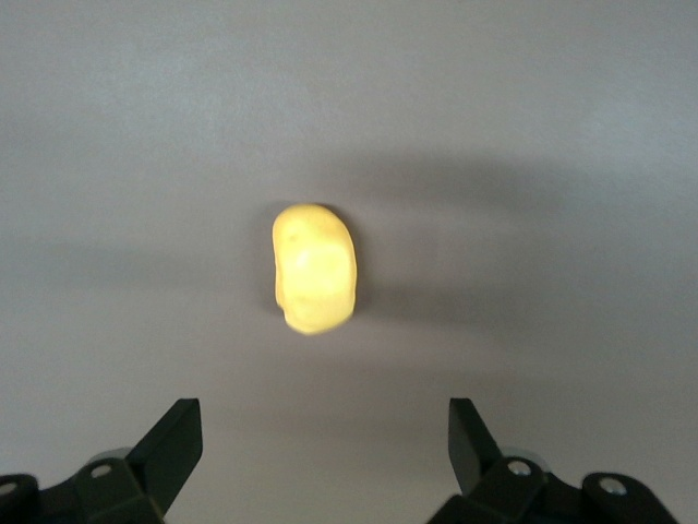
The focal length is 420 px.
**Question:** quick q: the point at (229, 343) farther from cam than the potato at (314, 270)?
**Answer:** yes

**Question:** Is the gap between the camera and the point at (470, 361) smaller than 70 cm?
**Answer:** yes

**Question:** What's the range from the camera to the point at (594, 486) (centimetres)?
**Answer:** approx. 9.7 cm

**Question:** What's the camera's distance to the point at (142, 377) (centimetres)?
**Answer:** approx. 34.2 cm

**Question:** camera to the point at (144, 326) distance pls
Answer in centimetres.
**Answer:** approx. 32.9 cm

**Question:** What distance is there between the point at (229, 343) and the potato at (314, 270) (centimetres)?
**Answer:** approx. 11.7 cm

